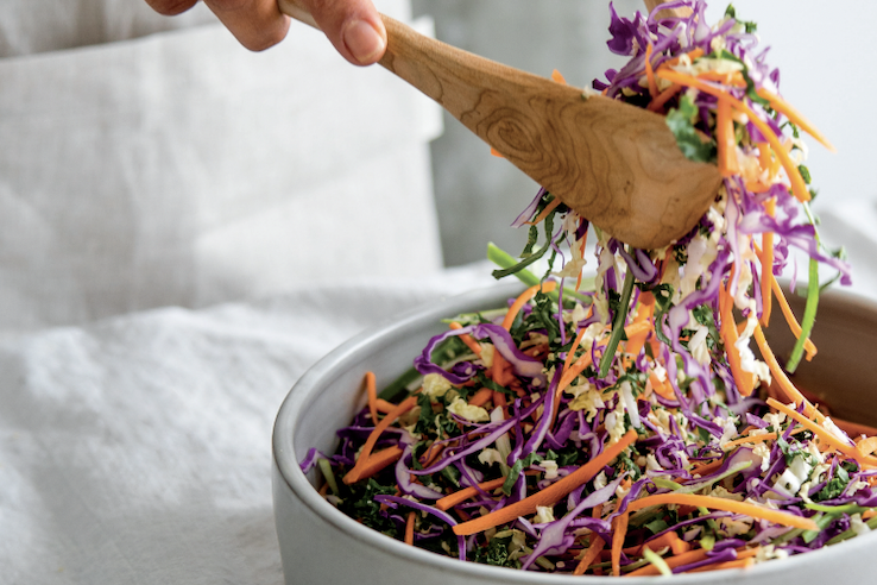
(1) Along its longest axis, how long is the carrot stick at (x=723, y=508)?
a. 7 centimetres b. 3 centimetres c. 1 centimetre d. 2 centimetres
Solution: a
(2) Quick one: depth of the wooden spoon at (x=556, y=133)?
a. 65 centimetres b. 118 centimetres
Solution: a
